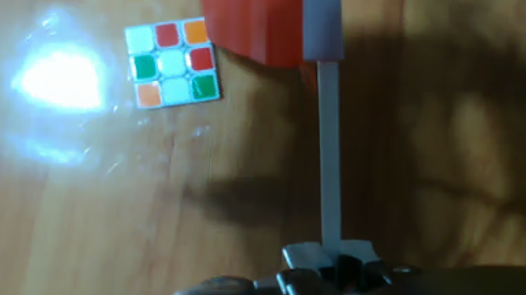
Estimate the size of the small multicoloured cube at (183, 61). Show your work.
Real size ≈ 5.4 cm
Edges: (131, 69), (213, 57)
Apparent size = √((213 - 131)² + (69 - 57)²) = 83 px
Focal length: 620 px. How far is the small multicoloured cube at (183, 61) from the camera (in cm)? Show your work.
Depth = focal length · real size / apparent size = 620 · 5.4 / 83 = 40.3 cm
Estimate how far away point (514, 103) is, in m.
0.50
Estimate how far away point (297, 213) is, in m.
0.48
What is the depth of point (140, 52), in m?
0.40
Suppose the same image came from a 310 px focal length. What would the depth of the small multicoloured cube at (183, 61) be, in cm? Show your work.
Depth = focal length · real size / apparent size = 310 · 5.4 / 83 = 20.2 cm
